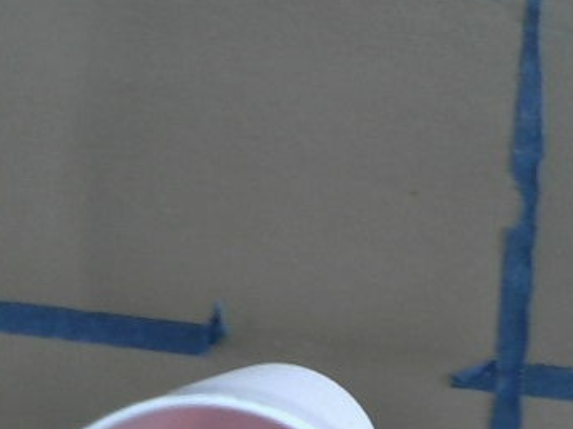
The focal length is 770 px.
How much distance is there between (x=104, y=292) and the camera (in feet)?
0.809

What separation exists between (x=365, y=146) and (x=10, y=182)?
11.2 cm

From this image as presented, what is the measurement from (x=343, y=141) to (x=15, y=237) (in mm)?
107

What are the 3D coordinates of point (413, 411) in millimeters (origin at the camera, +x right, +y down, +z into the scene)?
(39, 59, 238)

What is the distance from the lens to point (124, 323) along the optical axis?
0.246 metres

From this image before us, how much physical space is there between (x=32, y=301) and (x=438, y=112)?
13.9cm

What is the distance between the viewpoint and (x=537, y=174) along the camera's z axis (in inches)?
9.16

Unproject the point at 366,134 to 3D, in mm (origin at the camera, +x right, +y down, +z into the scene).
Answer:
(25, -25, 237)

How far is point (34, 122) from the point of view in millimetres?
247

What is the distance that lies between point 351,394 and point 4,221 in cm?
12.1

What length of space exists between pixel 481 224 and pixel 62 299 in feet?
0.433

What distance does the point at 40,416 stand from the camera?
9.82 inches

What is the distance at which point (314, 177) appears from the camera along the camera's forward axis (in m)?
0.239

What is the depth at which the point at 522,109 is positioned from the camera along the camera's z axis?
232 mm

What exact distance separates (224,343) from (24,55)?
0.111m

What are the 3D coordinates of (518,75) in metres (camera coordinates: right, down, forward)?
(0.072, -0.043, 0.232)

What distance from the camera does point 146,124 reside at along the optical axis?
244 mm

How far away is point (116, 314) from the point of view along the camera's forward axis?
246 mm
